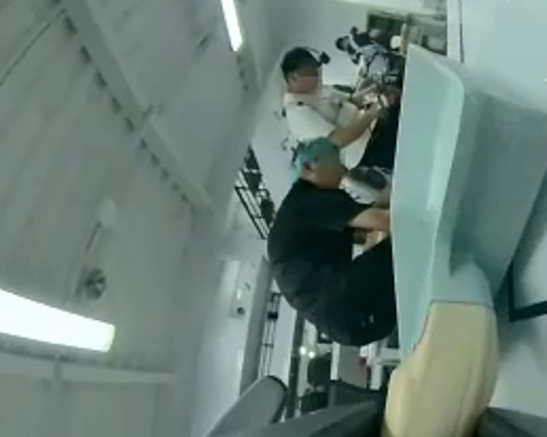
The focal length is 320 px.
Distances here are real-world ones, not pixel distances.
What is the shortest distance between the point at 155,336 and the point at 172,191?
5.113 feet

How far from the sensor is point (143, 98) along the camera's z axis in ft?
9.105

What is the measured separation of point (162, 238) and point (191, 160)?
99.5cm

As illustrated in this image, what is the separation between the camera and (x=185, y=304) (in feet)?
13.138

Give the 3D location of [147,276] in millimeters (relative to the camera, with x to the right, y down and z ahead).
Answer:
(-1320, 567, 3516)

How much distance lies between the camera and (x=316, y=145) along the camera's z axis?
1.368 m

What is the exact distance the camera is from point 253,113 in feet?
16.189

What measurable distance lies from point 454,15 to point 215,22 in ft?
13.882

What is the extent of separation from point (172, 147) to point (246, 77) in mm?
2177

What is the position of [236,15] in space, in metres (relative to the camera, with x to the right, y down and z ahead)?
(-0.527, -2.093, 3.343)

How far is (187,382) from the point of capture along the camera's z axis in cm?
373.4

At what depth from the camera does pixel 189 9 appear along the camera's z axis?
3354 mm

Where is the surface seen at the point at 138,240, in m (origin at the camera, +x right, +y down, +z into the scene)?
(-1.323, 0.197, 3.354)

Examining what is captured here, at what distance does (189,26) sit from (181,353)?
3.515 meters

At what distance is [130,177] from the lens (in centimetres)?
314.7

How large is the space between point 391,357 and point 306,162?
1037 mm

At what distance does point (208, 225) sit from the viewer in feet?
14.260

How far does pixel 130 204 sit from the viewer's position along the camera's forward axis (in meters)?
3.181
